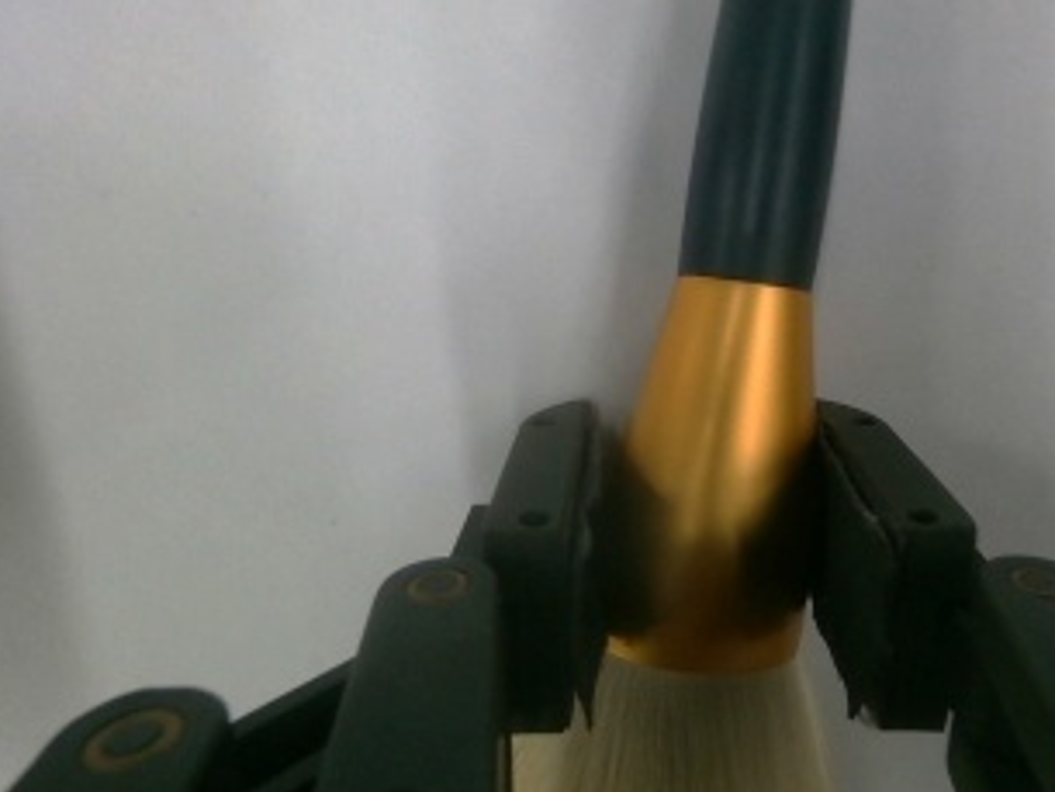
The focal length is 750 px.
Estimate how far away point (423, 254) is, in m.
0.10
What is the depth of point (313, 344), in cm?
10.4
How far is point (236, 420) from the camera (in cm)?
10.5
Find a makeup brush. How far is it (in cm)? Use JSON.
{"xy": [693, 752], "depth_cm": 7.3}
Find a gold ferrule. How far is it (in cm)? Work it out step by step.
Position in the image: (703, 541)
Edge pixels: (695, 667), (730, 282)
Size in pixels = sqrt((730 - 695)^2 + (667 - 282)^2) = 387 px
True size: about 4.0 cm
Distance = focal length * true size / size in pixels = 750 * 4.0 / 387 = 7.8 cm
